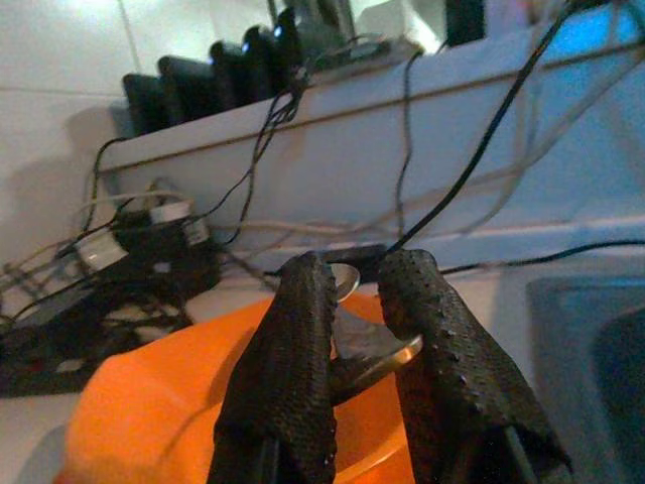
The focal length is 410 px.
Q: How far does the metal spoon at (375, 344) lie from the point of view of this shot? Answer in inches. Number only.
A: 2.9
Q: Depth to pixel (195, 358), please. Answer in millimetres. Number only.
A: 281
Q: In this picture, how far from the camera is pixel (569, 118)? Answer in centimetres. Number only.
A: 37.8
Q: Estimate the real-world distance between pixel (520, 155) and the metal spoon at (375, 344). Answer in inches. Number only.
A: 15.7
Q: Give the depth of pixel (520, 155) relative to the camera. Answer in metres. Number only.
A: 0.409
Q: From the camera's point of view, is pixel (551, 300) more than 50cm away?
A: no
